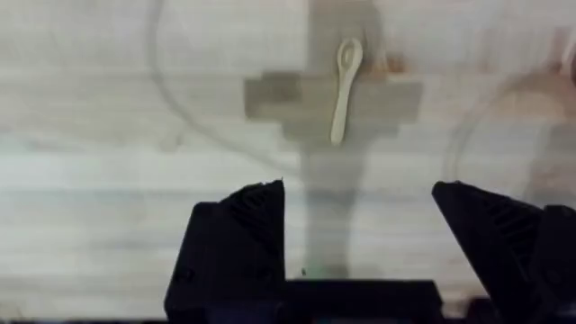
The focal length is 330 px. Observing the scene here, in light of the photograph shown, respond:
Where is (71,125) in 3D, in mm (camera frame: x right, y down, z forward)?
(-243, -45, 372)

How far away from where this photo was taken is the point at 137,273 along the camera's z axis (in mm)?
463

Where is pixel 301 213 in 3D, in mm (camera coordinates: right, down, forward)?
(21, 62, 421)

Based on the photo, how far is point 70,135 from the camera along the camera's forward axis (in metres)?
0.377

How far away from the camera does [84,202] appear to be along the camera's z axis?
1.362ft

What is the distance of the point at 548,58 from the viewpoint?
339mm

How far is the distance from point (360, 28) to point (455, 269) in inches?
13.84

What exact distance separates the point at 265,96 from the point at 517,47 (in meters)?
0.264

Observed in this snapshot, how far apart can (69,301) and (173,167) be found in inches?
11.28

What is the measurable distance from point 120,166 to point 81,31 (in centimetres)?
15.1

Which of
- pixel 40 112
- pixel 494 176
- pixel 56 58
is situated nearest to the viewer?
pixel 56 58

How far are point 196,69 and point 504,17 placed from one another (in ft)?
1.030

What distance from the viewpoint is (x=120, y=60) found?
34.2 centimetres

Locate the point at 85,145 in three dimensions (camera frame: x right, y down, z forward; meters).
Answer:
(-0.233, -0.023, 0.382)

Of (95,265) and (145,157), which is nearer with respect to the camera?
(145,157)

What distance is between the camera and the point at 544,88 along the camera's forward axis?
0.353m

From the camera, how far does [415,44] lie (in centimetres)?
33.4

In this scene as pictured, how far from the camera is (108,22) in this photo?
32.7cm

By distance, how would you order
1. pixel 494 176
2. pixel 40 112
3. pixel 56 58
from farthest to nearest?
pixel 494 176 > pixel 40 112 > pixel 56 58

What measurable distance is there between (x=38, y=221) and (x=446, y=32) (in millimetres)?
536

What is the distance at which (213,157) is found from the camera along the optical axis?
38.8cm

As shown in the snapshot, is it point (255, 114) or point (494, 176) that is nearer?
point (255, 114)

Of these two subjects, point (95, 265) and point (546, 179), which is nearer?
point (546, 179)
